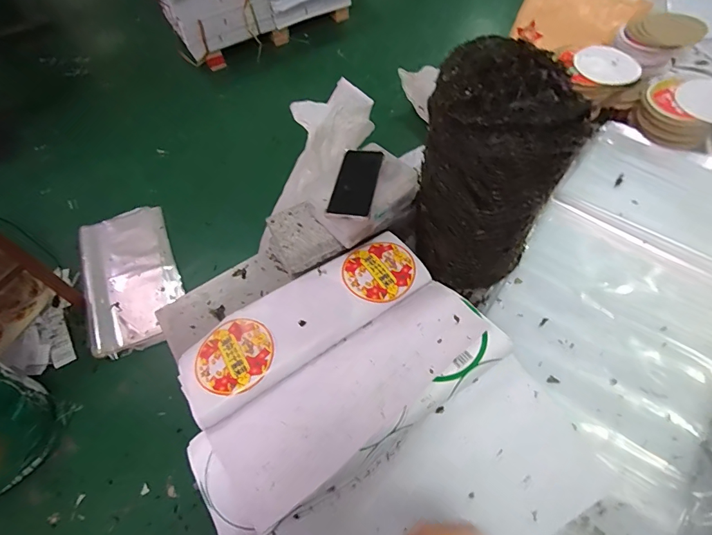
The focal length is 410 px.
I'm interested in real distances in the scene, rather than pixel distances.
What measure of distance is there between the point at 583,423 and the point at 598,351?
0.427 ft

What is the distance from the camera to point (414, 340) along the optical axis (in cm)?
68.9

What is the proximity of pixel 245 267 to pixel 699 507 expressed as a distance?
0.814 meters

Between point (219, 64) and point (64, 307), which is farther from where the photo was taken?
point (219, 64)

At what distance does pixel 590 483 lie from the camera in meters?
0.590

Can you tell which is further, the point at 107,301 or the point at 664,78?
the point at 107,301

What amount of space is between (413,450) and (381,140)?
1617 mm

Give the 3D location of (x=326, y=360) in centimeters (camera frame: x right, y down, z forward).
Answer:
(-5.0, 15.6, 69.6)

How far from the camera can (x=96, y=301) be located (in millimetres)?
1493

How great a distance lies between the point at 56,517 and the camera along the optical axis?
117.3 centimetres

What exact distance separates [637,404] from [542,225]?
357mm

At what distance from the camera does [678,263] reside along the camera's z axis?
775 mm

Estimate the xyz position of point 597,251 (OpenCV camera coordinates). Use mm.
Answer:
(467, -30, 801)

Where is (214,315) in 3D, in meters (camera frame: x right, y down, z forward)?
(-0.267, 0.090, 0.782)

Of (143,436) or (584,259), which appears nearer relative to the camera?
(584,259)

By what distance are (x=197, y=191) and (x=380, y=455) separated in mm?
1615

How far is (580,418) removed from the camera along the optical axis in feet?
2.100

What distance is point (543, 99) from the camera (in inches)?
19.02

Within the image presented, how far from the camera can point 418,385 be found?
2.114 feet

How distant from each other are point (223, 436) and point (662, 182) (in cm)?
97.4

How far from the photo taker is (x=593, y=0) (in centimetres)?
121.4

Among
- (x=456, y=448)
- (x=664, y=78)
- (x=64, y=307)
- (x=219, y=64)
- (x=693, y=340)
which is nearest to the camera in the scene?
(x=456, y=448)

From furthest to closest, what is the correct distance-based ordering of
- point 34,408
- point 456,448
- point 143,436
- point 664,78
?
point 143,436
point 34,408
point 664,78
point 456,448
